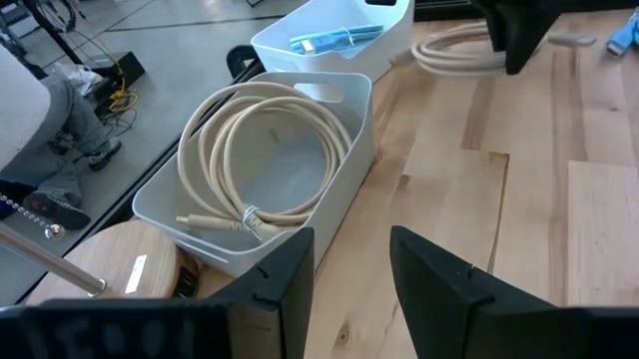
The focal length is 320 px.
Which is closer to the camera if you compare the grey tray seen at column 355, row 150 and the spot at column 474, row 113?
Answer:
grey tray seen at column 355, row 150
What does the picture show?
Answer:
A wooden tabletop with pale bins, coiled cables and black gripper jaws in view, with part of a person on the floor in the background.
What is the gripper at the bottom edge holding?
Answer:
Nothing; its black jaws are open and empty.
Quick one: depth of the spot at column 102, row 17 in cm? Roughly is fine. Digits only.
Answer:
398
Tell me the distance from the viewpoint to the spot at column 155, row 154. (Unit: cm) Roughly is fine. Digits only.
Answer:
200
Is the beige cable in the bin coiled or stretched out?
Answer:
It is coiled into loops.
